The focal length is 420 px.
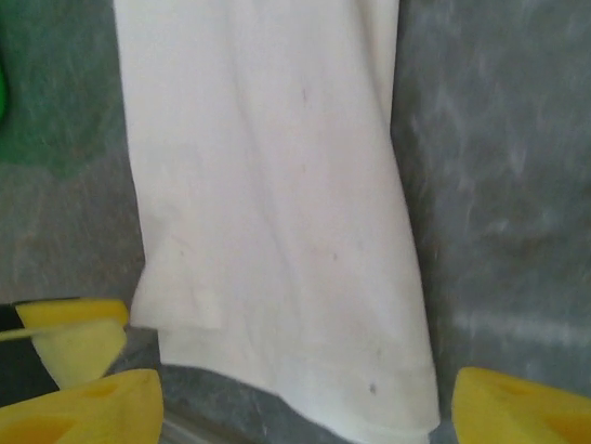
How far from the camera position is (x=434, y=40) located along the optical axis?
0.451 ft

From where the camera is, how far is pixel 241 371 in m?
0.228

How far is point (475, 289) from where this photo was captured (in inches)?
5.62

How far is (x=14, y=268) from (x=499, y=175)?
54.6cm

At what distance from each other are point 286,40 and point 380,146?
5.9 centimetres

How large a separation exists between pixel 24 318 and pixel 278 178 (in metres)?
0.192

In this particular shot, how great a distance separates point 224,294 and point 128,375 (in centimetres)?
14.2

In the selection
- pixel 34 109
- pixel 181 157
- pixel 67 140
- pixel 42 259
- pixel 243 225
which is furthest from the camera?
pixel 42 259

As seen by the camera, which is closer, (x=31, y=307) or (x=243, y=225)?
(x=243, y=225)

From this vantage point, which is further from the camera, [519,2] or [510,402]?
[519,2]

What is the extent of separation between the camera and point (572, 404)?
0.070 m

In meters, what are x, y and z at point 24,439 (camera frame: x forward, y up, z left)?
(0.071, -0.036, 0.045)

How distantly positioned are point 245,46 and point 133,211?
0.506 ft

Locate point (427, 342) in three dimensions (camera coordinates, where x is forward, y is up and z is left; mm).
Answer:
(150, -43, -47)

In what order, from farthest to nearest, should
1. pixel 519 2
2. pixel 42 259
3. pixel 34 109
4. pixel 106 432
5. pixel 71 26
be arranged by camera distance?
pixel 42 259 > pixel 34 109 > pixel 71 26 > pixel 519 2 > pixel 106 432

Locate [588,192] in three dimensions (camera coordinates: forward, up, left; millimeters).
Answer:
(117, 8, -83)

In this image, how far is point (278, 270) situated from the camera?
0.630ft

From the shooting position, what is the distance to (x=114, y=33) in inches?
10.41

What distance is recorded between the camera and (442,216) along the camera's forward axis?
146 millimetres

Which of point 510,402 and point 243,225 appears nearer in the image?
point 510,402

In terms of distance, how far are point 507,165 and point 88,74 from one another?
28.1cm

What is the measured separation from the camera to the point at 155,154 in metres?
0.246

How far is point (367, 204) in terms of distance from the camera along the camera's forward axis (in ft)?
0.484
